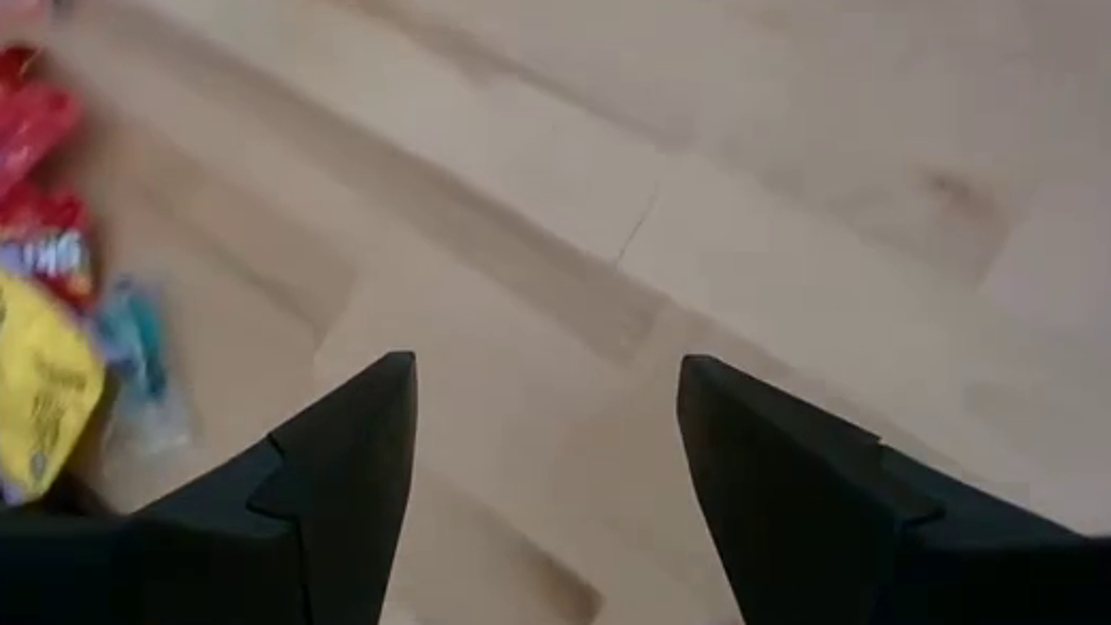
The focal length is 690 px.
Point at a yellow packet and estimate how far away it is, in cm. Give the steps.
Pixel: (37, 387)
Endpoints: (6, 495), (53, 300)
Span in the image = sqrt((53 - 6)**2 + (495 - 300)**2) = 201 px
Real span ~ 7.7 cm
Distance = focal length * real span / span in the image = 690 * 7.7 / 201 = 26.4 cm
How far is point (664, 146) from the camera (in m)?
0.23
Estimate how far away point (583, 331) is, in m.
0.23
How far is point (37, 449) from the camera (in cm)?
26.5
